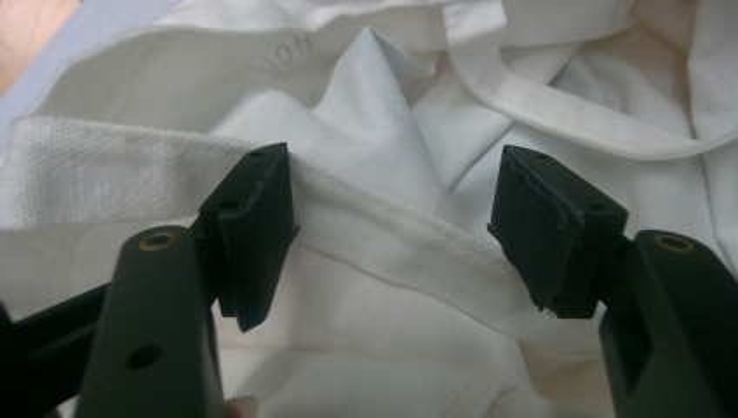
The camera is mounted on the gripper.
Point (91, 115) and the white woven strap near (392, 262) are 147 mm apart.
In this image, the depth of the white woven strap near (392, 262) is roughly 125 mm.
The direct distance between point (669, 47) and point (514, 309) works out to 158 mm.
